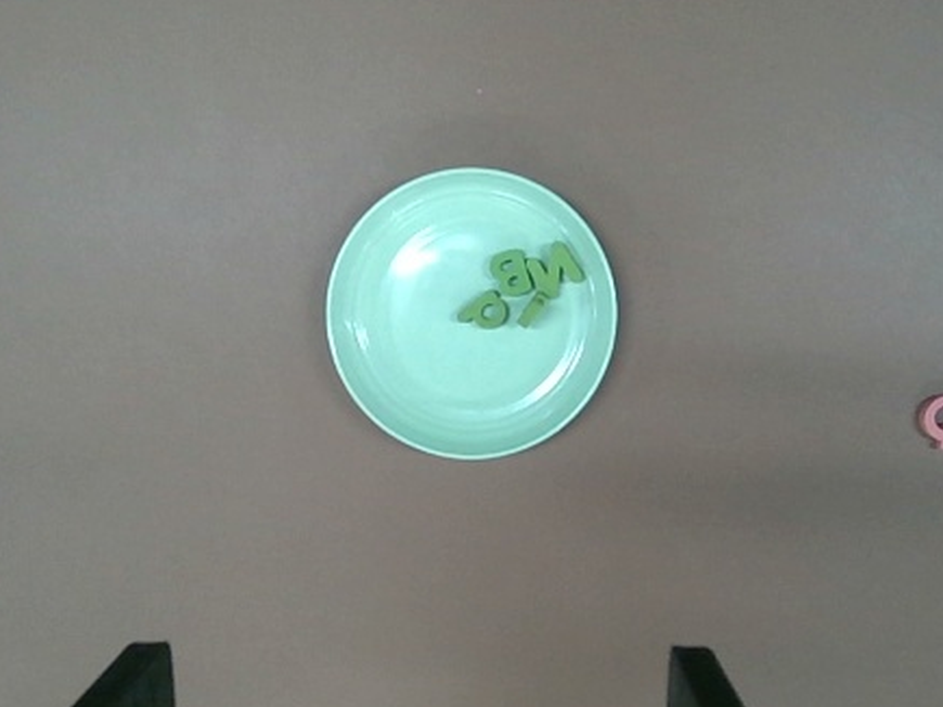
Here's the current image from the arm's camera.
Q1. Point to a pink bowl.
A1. I can't see the pink bowl here.

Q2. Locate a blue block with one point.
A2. No blue block in view, so I can't say.

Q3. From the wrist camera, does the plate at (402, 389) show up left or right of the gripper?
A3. left

